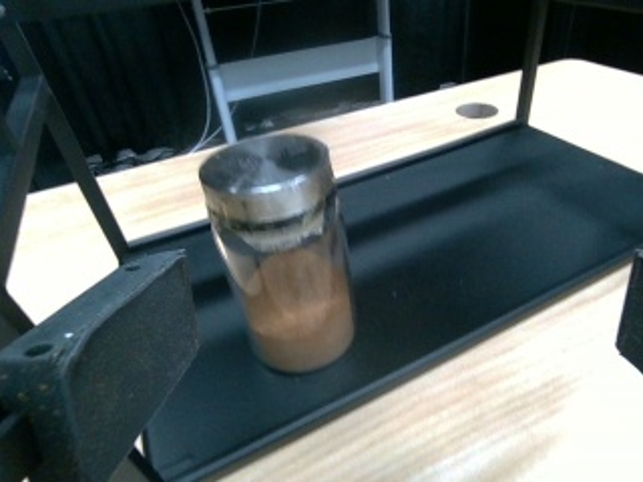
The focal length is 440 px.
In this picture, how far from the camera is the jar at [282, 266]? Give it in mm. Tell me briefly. 168 mm from the camera.
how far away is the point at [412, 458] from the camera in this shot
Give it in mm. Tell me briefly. Estimated at 151 mm.
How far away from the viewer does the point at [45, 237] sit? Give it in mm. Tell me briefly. Around 342 mm.
